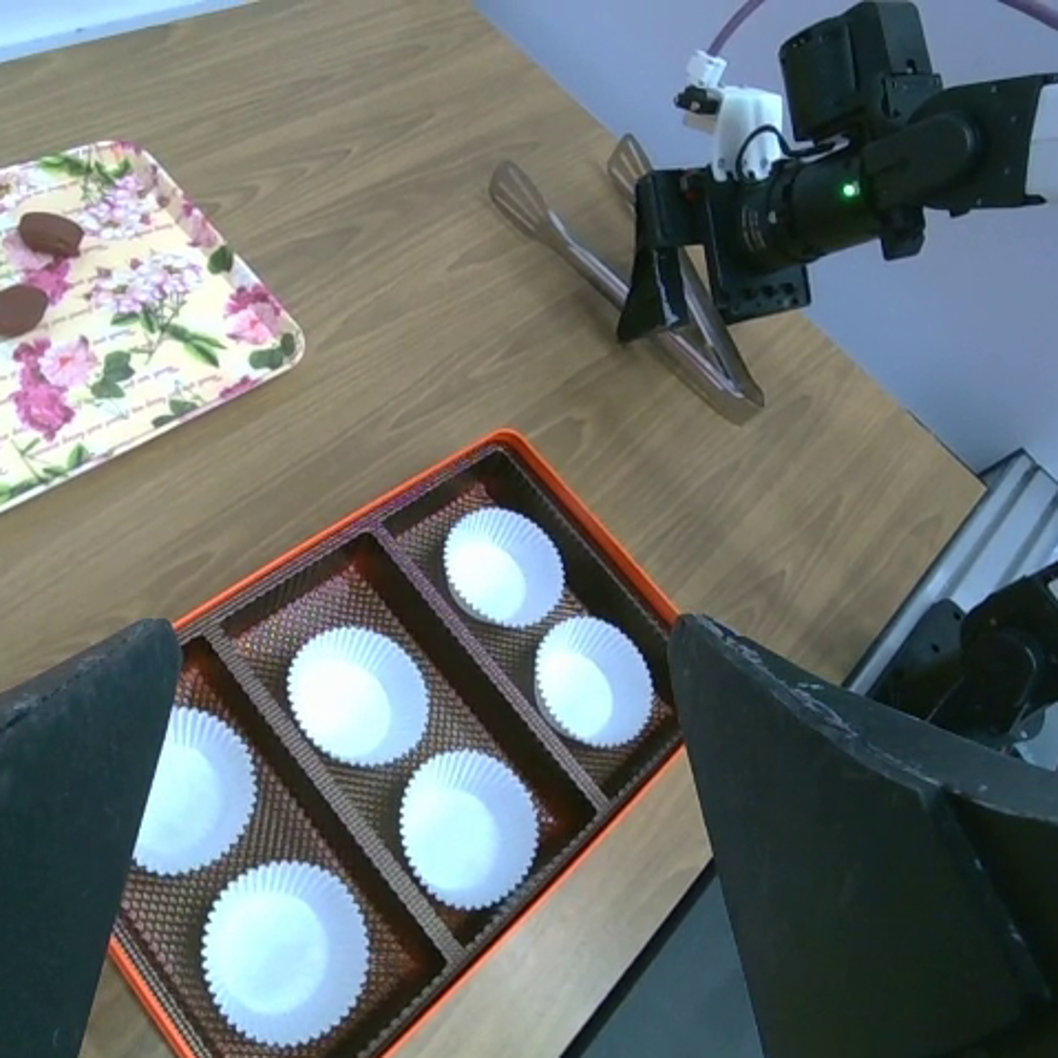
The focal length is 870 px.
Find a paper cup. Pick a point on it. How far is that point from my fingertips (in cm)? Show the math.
Where the fingertips would meet: at (418, 639), depth ≈ 14.9 cm
Paper cup: at (286, 933), depth ≈ 37.4 cm
Ahead = object depth − fingertip depth = 37.4 − 14.9 = 22.5 cm
Right of the fingertips ≈ -6.1 cm
Down from the fingertips ≈ 15.5 cm
Total distance = √(ahead² + right² + down²) = √(22.5² + (-6.1)² + 15.5²) = 28.0 cm
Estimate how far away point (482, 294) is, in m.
0.63
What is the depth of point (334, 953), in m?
0.37
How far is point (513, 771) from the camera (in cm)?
44.4
